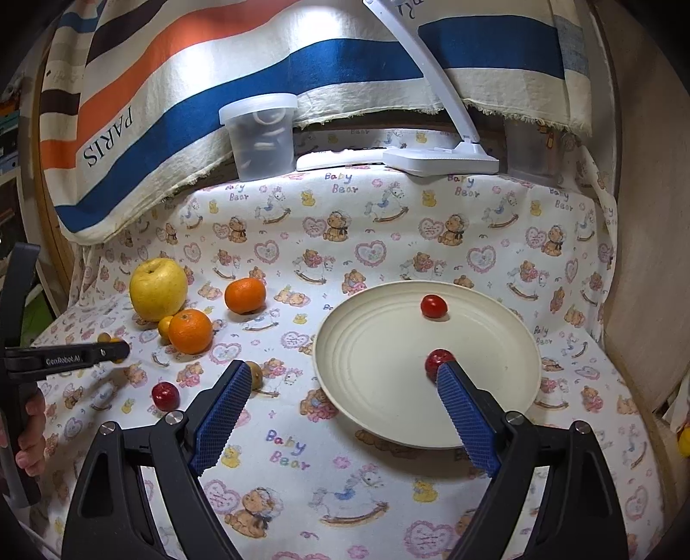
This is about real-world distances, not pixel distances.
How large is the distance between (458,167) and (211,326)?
312 mm

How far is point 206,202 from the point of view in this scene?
1.001 ft

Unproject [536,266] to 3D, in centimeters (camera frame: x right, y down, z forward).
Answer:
(22.3, -2.8, 25.0)

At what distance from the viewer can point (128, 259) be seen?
382 mm

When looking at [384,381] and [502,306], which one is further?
[502,306]

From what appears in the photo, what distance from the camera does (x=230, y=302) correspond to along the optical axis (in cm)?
28.4

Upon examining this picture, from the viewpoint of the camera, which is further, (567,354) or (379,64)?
(379,64)

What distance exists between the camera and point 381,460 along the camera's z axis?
0.147m

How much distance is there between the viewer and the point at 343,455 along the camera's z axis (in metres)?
0.153

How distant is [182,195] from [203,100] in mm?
141

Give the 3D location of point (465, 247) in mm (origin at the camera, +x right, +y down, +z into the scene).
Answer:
(138, -49, 280)

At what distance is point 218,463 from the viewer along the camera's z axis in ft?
0.469

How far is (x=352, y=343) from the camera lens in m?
0.243

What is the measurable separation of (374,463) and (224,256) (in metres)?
0.319

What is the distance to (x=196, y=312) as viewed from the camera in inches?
9.63

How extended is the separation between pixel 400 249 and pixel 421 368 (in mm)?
142

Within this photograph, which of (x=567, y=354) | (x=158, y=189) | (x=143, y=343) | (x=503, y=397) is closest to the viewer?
(x=503, y=397)
